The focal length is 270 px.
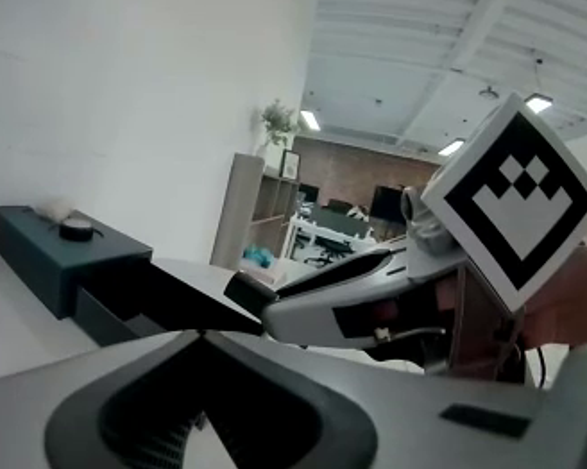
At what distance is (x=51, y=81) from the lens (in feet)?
0.903

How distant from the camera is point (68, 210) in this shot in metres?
0.319

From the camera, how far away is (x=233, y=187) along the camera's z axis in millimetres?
1068

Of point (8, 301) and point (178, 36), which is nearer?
point (8, 301)

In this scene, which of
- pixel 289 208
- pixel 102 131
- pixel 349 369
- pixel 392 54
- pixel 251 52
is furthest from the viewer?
pixel 392 54

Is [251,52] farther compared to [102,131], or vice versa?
[251,52]

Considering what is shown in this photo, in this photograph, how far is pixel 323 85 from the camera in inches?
144.32

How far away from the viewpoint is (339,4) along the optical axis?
194.9 centimetres

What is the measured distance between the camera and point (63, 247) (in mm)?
243

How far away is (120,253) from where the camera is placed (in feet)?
0.968

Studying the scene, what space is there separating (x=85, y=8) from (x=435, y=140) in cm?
529.4

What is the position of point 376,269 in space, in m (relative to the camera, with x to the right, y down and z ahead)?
(0.048, 0.020, 0.164)

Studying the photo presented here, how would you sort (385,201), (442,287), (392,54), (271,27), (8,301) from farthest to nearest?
1. (385,201)
2. (392,54)
3. (271,27)
4. (8,301)
5. (442,287)

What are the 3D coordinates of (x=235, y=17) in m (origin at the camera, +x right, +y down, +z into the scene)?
(-0.150, -0.748, 0.752)

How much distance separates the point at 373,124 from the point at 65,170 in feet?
16.782

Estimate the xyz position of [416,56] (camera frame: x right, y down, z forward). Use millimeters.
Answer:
(1394, -1768, 2551)

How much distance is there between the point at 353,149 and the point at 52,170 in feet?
15.914

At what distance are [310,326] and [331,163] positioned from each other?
15.839ft

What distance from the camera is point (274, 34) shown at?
1126 mm

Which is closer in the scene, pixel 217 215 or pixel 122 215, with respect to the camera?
pixel 122 215

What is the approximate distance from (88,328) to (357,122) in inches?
204.92

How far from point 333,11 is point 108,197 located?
2597 millimetres

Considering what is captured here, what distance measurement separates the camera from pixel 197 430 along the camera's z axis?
0.630 ft
